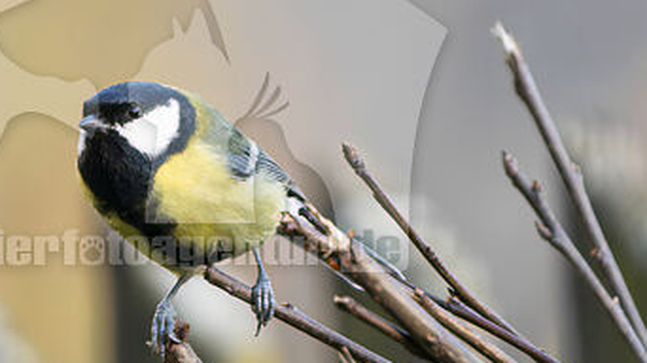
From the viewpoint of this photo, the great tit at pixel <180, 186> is 0.454 m away.
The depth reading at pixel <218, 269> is 0.477 m.
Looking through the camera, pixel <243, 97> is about 0.527 m away.
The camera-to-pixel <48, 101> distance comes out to 0.543 m.
